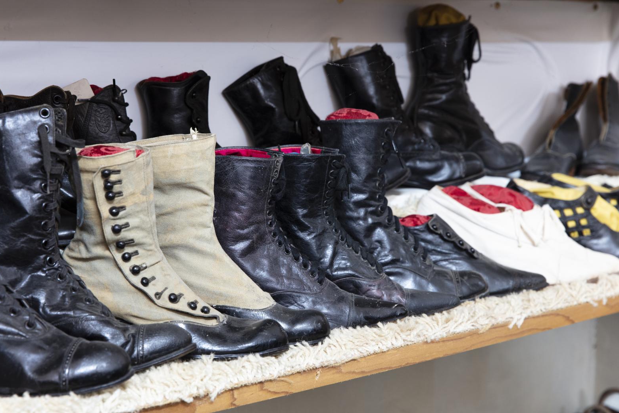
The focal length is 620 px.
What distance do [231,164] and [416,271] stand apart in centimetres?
40

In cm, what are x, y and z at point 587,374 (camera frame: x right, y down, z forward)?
(80, 48, 177)

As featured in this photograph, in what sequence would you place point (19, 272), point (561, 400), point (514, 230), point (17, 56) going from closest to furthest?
point (19, 272) → point (17, 56) → point (514, 230) → point (561, 400)

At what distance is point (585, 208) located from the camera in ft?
4.30

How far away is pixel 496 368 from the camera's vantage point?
4.97 feet

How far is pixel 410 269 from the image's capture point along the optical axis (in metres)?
1.05

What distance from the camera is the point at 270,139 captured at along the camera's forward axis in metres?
1.17

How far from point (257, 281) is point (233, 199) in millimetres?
120

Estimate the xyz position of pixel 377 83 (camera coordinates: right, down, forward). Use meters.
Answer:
(0.14, -0.26, 1.30)

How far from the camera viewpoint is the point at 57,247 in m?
0.72

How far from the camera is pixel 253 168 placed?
828 millimetres

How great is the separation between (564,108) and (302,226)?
1225 millimetres

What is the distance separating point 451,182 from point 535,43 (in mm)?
661

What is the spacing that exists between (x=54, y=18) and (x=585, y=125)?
1.63m

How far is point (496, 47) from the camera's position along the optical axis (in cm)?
169

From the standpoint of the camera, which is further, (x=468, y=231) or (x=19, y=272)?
(x=468, y=231)

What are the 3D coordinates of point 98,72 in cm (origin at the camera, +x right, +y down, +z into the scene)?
(-36, -23, 105)

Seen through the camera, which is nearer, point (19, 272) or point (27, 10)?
point (19, 272)

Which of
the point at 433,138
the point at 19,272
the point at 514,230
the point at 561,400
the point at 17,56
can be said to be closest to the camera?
the point at 19,272

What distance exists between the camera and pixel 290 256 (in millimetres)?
886

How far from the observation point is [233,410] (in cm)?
103

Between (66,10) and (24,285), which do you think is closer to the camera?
(24,285)

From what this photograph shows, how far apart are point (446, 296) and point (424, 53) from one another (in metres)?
0.68
